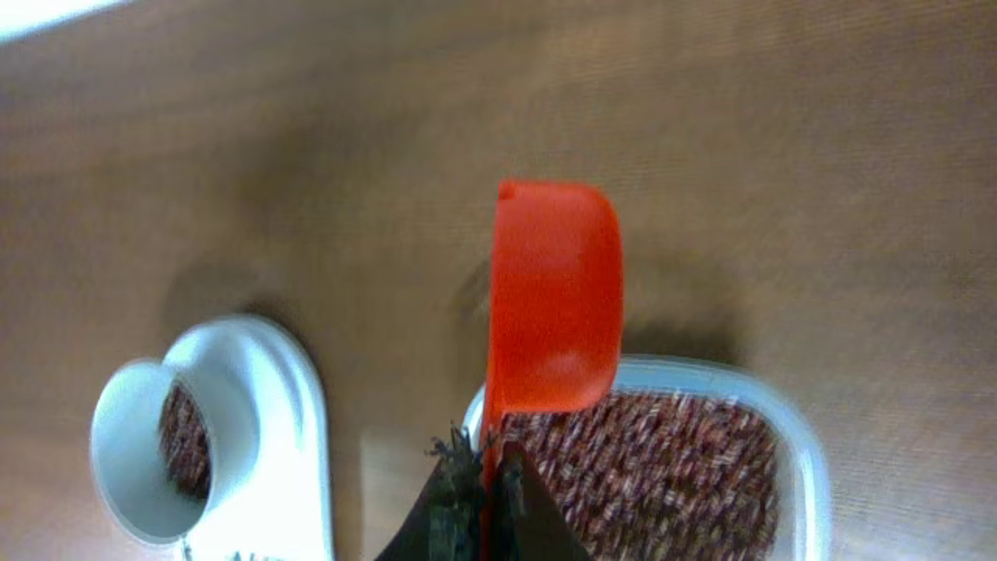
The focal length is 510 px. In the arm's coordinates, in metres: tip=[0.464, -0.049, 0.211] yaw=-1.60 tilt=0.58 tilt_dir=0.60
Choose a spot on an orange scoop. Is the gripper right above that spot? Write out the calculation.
Orange scoop: pixel (555, 250)
Going straight down, the gripper lands at: (627, 349)
Offset right in the image ≈ 0.010 m (measured parallel to the ground, though from here the point appears left of the landing spot)
Offset up in the image ≈ 0.040 m
Image right, in the arm's axes = (cos(yaw), sin(yaw)) = (cos(-1.60), sin(-1.60)) = (-0.029, -1.000)
Image up, in the arm's axes = (-sin(yaw), cos(yaw)) = (1.000, -0.029)
Move = offset right × image right + offset up × image up = 0.010 × (-0.029, -1.000) + 0.040 × (1.000, -0.029) = (0.040, -0.011) m
New position = tip + move = (0.464, -0.049) + (0.040, -0.011) = (0.504, -0.060) m
Distance to move = √(0.040² + (-0.011)²) = 0.041 m
Lined up (within 0.02 m)? 0.041 ≥ 0.02, so no
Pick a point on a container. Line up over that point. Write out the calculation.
Container: pixel (645, 374)
Going straight down, the gripper lands at: (627, 349)
Offset right in the image ≈ 0.016 m
Offset up in the image ≈ -0.005 m
Image right, in the arm's axes = (cos(yaw), sin(yaw)) = (cos(-1.60), sin(-1.60)) = (-0.029, -1.000)
Image up, in the arm's axes = (-sin(yaw), cos(yaw)) = (1.000, -0.029)
Move = offset right × image right + offset up × image up = 0.016 × (-0.029, -1.000) + (-0.005) × (1.000, -0.029) = (-0.005, -0.016) m
New position = tip + move = (0.464, -0.049) + (-0.005, -0.016) = (0.459, -0.065) m
Distance to move = √((-0.005)² + (-0.016)²) = 0.017 m
Lined up to begin with (within 0.02 m)? 0.017 < 0.02, so yes
